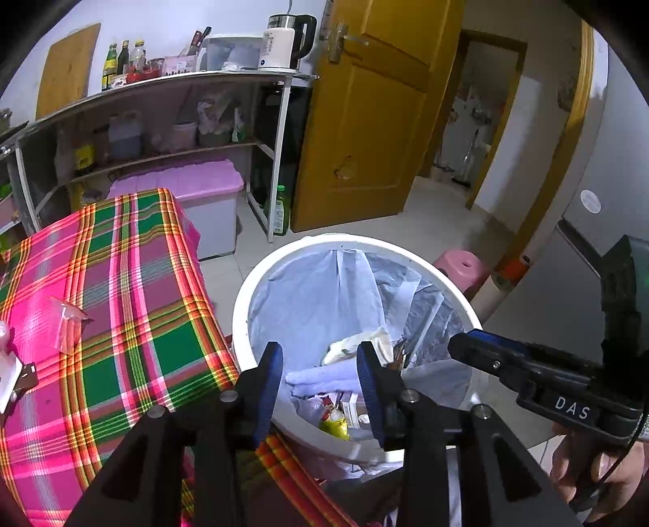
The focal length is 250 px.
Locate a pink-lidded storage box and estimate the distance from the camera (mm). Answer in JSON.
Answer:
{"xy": [191, 195], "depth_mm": 698}

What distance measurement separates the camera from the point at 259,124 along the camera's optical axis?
0.980m

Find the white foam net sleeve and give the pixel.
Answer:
(325, 375)

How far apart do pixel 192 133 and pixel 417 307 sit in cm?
108.1

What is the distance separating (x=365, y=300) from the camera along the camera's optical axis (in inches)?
12.99

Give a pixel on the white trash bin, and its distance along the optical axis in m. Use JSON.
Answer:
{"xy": [243, 308], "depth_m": 0.194}

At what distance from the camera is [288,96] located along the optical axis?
66.3 cm

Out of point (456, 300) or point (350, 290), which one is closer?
point (456, 300)

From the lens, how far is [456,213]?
6.233 feet

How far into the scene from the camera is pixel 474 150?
267.9cm

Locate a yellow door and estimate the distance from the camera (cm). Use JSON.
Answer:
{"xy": [365, 122], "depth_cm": 93.4}

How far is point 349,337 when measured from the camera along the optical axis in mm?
350

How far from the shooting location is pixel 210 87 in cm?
66.6

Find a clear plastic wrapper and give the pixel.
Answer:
[69, 324]

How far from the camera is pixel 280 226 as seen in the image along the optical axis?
3.643 feet

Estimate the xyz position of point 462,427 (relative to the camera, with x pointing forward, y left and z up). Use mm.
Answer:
(62, -46, -47)

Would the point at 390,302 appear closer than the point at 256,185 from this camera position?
Yes

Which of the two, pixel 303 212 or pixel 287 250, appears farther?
pixel 303 212

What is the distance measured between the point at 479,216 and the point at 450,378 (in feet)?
8.028

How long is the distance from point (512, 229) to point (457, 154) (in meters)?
1.405

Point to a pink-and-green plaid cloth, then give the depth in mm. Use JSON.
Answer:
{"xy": [122, 304], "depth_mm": 175}

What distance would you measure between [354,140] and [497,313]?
2.951 ft

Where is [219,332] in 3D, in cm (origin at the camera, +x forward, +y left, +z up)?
(18.9, 8.3, -4.0)
